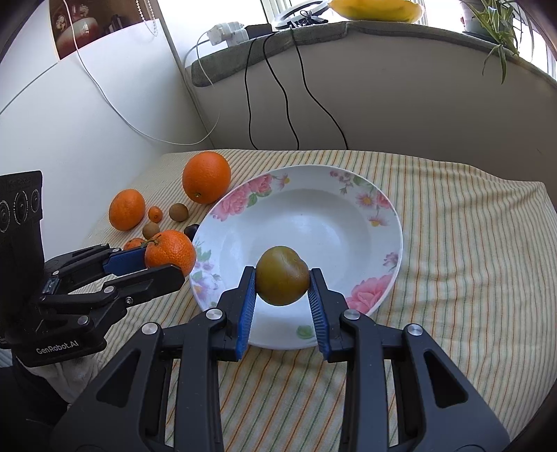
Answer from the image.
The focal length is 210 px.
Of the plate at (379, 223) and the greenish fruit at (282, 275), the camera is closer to the greenish fruit.
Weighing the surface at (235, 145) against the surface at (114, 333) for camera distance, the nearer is the surface at (114, 333).
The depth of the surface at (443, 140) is 307 mm.
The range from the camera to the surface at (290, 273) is 104 mm.
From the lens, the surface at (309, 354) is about 124 mm away.
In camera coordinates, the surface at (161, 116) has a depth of 451 mm.
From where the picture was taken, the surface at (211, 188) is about 241 mm away.
